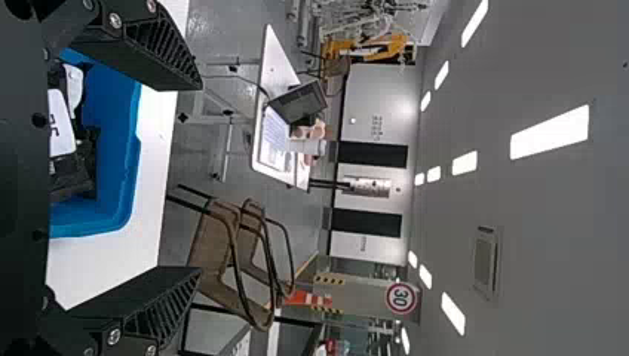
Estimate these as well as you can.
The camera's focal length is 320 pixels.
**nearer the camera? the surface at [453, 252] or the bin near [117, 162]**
The bin near [117, 162]

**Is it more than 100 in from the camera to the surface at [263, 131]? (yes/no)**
No

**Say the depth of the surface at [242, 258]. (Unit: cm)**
205.8 cm

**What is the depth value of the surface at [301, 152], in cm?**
178.9 cm

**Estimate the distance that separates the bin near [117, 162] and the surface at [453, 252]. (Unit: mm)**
5774 mm

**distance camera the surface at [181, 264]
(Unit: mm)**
2081 mm

